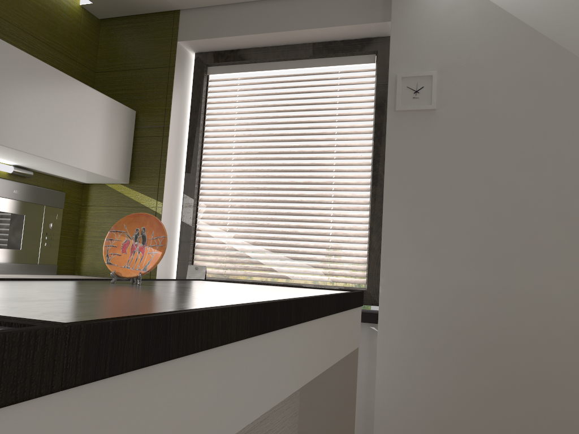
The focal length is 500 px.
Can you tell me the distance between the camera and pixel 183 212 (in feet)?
9.72

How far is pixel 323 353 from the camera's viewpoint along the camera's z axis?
50.4 inches

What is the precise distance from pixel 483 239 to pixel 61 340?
6.72 feet

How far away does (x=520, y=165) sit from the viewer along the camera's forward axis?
2172 mm

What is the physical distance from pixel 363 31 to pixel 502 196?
1155 millimetres

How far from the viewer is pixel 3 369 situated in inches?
14.1

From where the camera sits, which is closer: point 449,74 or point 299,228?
point 449,74

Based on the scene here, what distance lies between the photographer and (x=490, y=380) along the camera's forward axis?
2.11m

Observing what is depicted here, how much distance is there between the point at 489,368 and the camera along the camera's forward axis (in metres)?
2.11

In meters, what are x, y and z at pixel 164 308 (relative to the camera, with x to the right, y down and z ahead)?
(-0.17, 0.12, 0.67)

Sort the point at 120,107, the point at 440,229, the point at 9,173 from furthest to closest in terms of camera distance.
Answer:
the point at 120,107 > the point at 9,173 > the point at 440,229

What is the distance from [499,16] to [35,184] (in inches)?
96.6

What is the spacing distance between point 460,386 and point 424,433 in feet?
0.85

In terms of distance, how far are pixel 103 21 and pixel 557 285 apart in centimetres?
291

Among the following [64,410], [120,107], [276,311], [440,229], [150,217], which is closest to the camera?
[64,410]

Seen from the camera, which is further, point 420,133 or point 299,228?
point 299,228

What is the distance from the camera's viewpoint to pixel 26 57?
7.18 feet

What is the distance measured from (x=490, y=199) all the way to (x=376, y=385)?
3.17 feet

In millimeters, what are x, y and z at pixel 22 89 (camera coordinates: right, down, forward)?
(-1155, -552, 2172)

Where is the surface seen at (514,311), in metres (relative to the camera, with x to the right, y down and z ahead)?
(0.95, 0.40, 2.11)

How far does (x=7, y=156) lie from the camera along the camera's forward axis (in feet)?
7.54

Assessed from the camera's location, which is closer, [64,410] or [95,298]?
[64,410]

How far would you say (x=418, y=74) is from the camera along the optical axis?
2.33 metres
